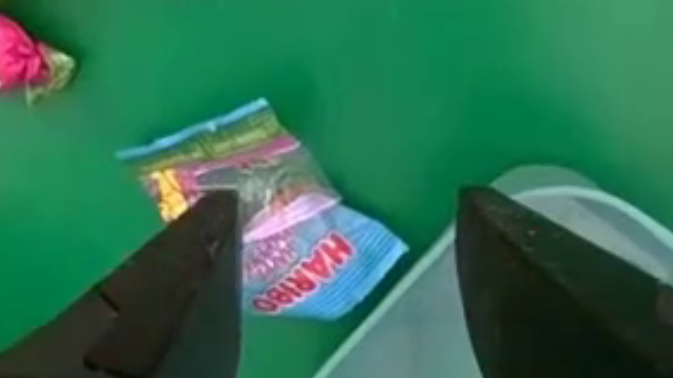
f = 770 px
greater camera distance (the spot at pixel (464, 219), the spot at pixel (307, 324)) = the spot at pixel (307, 324)
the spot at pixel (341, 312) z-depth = 277 mm
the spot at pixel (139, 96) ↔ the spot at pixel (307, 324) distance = 105 mm
